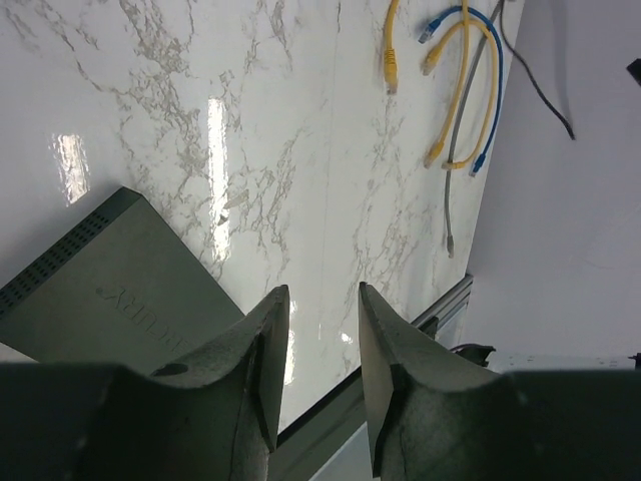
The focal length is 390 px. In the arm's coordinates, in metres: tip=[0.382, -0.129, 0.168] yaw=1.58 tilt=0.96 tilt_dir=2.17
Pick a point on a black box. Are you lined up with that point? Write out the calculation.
Black box: at (110, 286)
Where the gripper would land if lowered vertically: (148, 216)
Offset right in the picture ≈ -0.028 m
Offset up in the picture ≈ -0.035 m
Picture right, in the arm's axes = (cos(yaw), sin(yaw)) = (cos(1.58), sin(1.58)) = (-0.009, 1.000)
Picture up, in the arm's axes = (-sin(yaw), cos(yaw)) = (-1.000, -0.009)
Move = offset right · picture right + offset up · picture up = -0.028 · (-0.009, 1.000) + (-0.035) · (-1.000, -0.009) = (0.035, -0.028) m
Goal = tip + move = (0.382, -0.129) + (0.035, -0.028) = (0.417, -0.157) m
Distance to move = √(0.035² + (-0.028)²) = 0.045 m
Lined up (within 0.02 m)? 0.045 ≥ 0.02, so no
